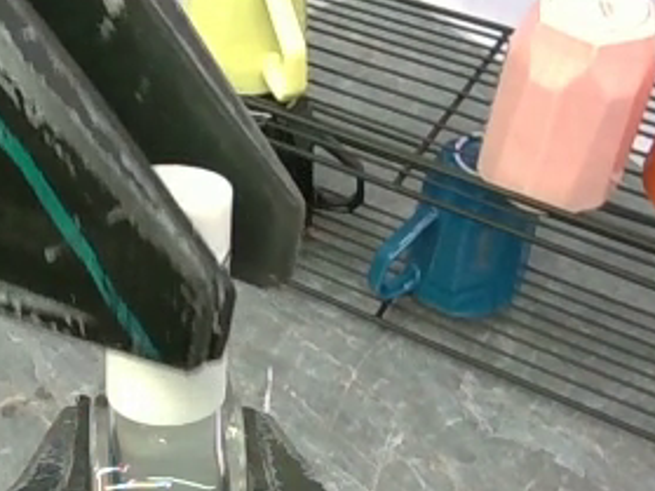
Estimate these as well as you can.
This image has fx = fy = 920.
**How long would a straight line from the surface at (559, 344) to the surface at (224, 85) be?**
around 58 centimeters

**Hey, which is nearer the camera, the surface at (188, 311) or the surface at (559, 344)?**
the surface at (188, 311)

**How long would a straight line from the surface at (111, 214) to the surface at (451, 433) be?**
around 54 centimeters

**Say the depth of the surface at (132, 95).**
around 12 centimeters

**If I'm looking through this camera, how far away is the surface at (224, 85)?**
around 12 centimeters

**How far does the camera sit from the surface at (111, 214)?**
around 10 centimeters

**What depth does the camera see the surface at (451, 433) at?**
around 62 centimeters

